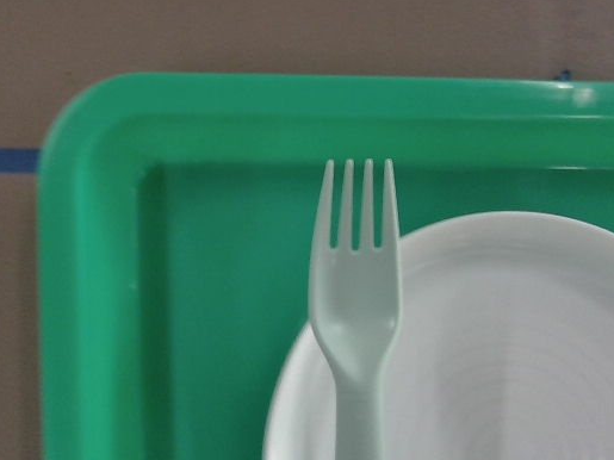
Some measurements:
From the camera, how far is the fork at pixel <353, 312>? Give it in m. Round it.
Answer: roughly 0.15 meters
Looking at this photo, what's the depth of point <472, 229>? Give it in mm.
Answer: roughly 202 millimeters
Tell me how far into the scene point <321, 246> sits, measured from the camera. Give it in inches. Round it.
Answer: roughly 7 inches
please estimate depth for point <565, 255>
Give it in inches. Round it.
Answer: roughly 8 inches
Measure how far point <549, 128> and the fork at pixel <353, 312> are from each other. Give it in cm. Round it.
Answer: roughly 10 centimeters
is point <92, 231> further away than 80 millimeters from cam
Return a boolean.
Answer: true
